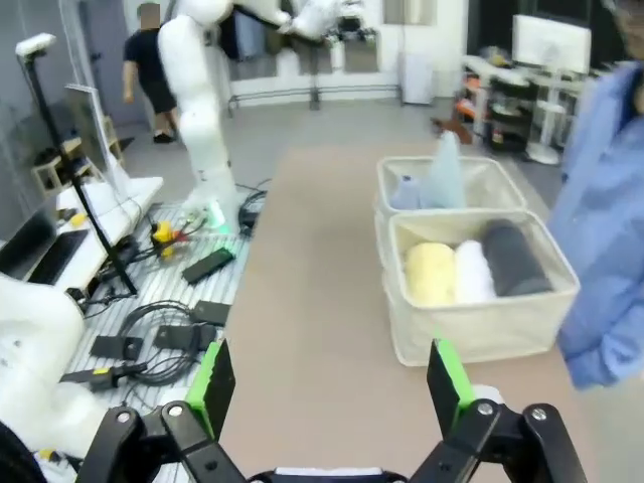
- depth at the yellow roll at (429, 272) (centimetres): 59
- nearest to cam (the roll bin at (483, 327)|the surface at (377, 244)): roll bin at (483, 327)
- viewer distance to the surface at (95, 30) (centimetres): 322
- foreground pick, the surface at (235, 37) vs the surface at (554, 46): surface at (554, 46)
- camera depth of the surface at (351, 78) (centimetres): 406
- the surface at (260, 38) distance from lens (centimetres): 376
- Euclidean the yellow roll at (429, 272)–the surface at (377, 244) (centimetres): 21
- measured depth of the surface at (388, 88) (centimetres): 408
